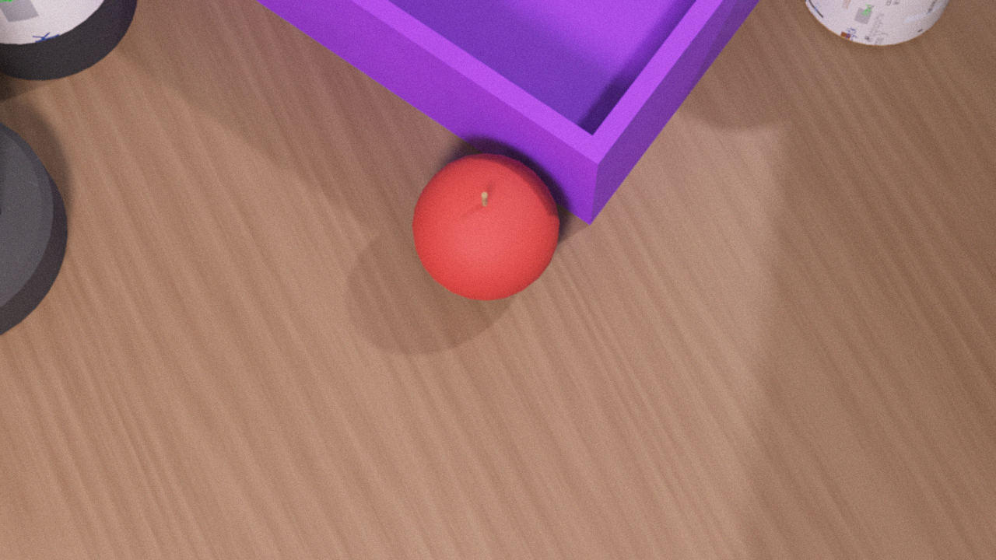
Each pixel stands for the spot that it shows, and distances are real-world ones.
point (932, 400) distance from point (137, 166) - 37.7 centimeters.
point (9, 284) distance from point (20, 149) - 6.3 centimeters.
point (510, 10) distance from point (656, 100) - 10.9 centimeters.
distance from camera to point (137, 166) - 81.6 centimeters.
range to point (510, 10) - 83.6 centimeters.
